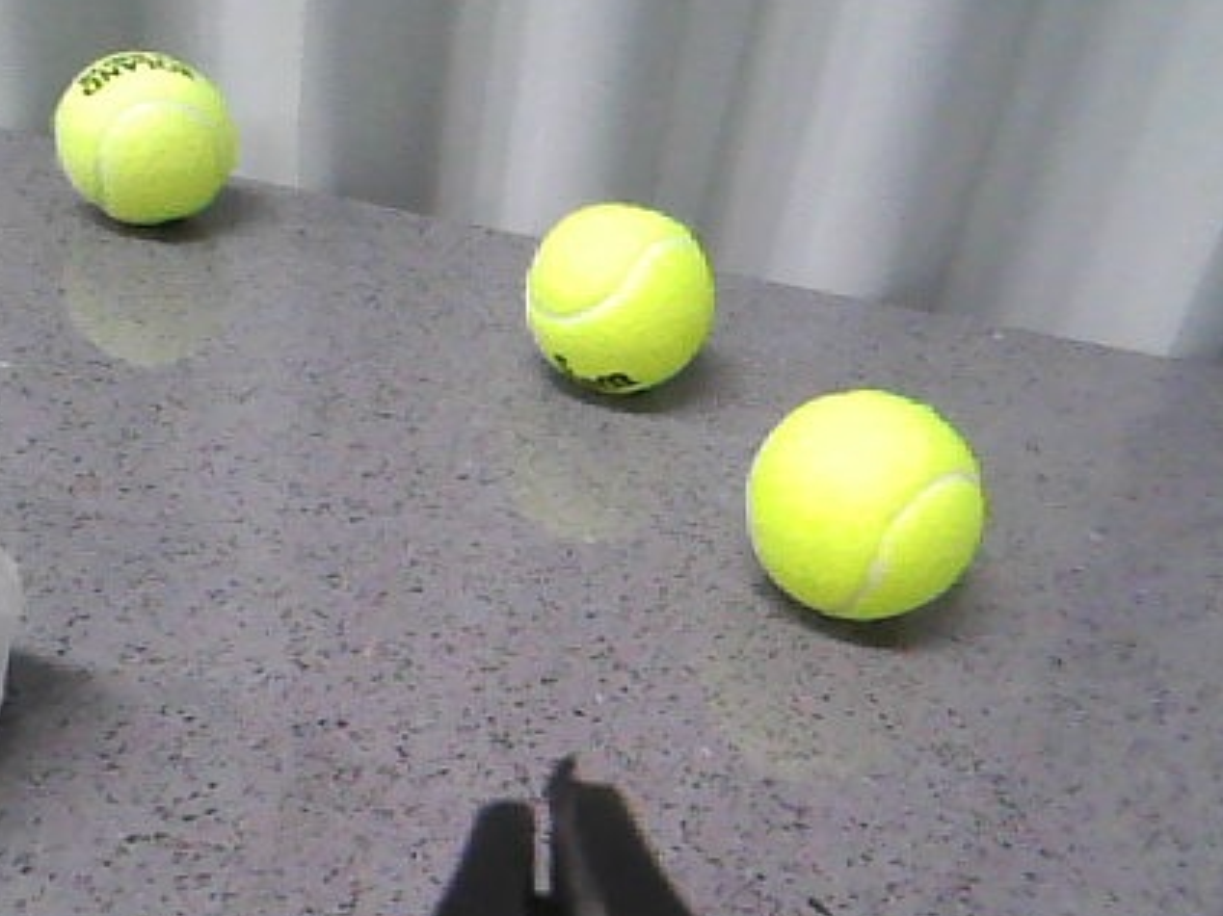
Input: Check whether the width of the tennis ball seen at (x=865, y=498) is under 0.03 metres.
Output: Nope.
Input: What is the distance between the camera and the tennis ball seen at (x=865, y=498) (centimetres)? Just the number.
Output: 39.0
